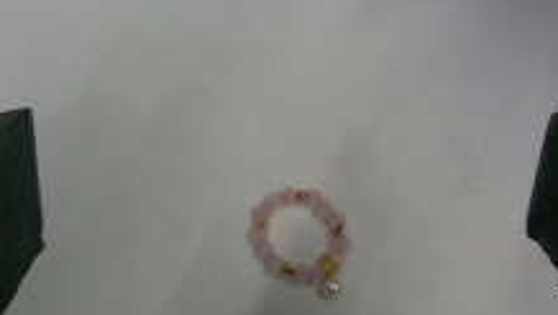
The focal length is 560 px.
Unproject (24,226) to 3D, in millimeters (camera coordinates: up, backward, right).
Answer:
(-11, -88, -41)

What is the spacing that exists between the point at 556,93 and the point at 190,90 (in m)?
0.127

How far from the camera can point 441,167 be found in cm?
17.9

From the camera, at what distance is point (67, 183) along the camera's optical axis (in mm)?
154

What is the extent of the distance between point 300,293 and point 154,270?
40 mm

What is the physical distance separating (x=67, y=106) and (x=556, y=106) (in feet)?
0.534

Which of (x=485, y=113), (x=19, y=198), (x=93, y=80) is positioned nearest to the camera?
(x=19, y=198)

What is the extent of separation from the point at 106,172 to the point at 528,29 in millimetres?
161

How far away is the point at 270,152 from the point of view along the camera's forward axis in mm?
170

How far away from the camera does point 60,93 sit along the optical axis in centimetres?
16.6

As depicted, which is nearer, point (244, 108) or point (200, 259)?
point (200, 259)

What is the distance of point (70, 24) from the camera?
17.8 cm

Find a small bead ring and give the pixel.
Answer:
(300, 239)

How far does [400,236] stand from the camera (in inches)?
6.52

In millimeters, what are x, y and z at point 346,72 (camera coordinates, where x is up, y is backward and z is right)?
(29, -188, 22)

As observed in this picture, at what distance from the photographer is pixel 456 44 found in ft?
0.664

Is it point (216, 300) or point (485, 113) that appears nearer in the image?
point (216, 300)

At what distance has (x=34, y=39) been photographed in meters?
0.173
